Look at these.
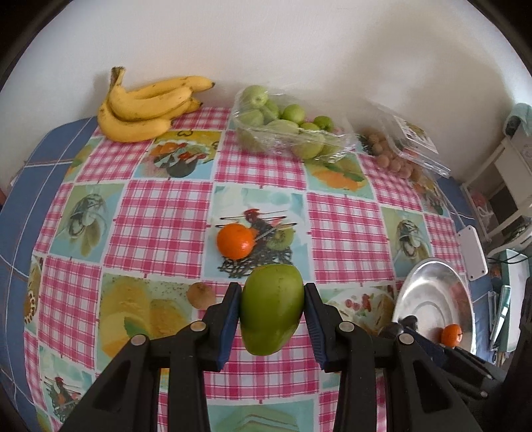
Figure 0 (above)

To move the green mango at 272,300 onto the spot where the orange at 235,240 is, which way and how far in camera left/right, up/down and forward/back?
3.4 cm to the left, then 2.7 cm up, then 9.3 cm forward

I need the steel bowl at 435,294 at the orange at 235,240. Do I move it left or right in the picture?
left

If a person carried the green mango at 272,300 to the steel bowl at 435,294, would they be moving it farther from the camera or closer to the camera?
farther

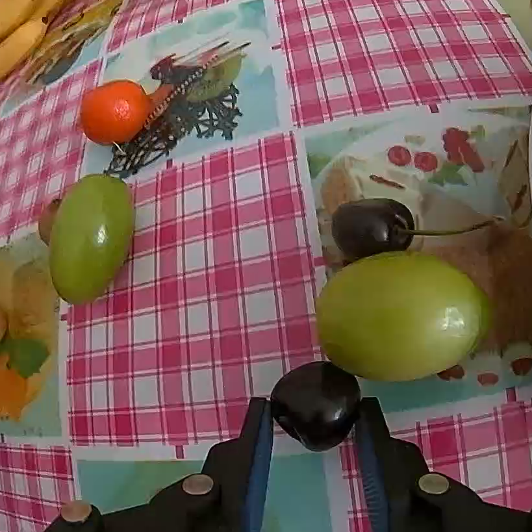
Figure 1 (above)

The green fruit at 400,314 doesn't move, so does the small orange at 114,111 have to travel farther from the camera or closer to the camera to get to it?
closer

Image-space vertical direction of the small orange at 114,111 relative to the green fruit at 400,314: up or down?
up

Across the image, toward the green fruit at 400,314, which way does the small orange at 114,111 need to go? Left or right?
right

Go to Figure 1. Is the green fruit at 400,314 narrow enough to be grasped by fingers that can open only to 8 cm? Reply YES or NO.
YES

